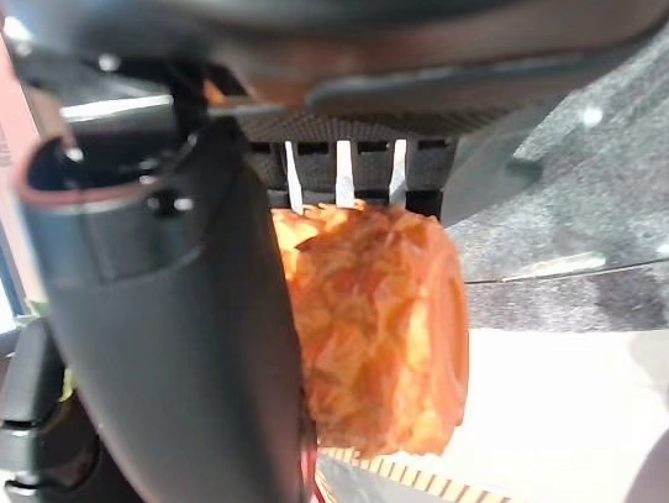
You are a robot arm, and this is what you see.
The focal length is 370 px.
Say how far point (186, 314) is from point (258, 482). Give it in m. 0.039 m
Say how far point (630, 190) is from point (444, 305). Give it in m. 0.683 m
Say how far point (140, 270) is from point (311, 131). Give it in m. 0.049 m
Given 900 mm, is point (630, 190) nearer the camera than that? yes
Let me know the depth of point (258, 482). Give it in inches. 2.8 in
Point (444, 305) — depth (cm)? 10.0 cm
